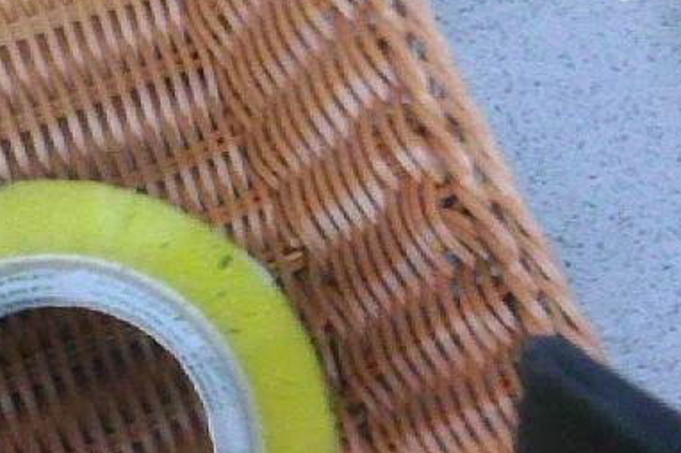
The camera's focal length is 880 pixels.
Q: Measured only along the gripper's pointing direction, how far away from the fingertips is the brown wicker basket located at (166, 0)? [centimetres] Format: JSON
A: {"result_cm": 16.3}
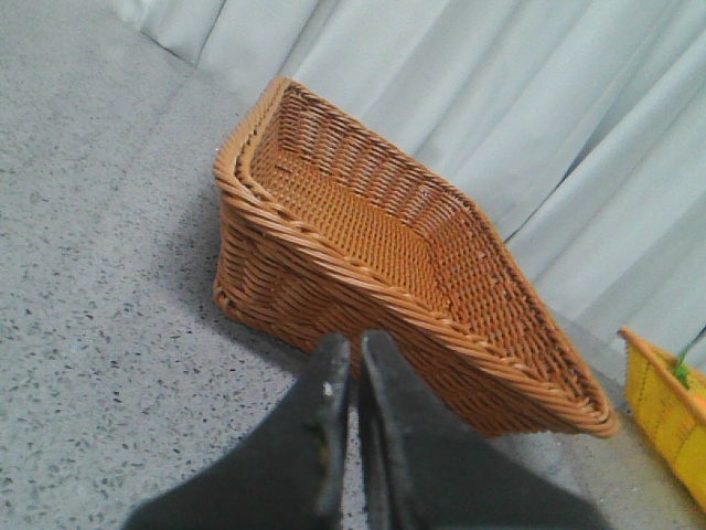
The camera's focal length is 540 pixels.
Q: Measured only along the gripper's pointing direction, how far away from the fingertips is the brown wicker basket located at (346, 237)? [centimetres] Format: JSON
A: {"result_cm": 30.0}
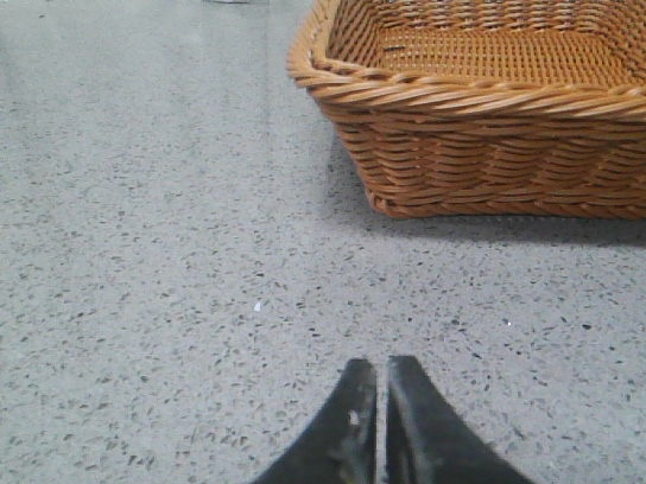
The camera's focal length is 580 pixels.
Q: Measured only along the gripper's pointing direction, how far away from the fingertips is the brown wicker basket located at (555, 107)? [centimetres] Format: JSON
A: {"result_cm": 10.1}
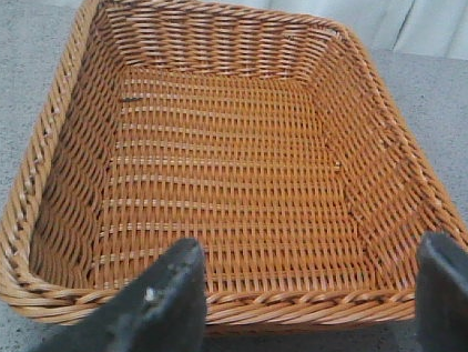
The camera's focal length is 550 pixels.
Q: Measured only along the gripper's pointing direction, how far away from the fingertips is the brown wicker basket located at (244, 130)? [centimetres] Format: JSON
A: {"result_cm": 32.8}
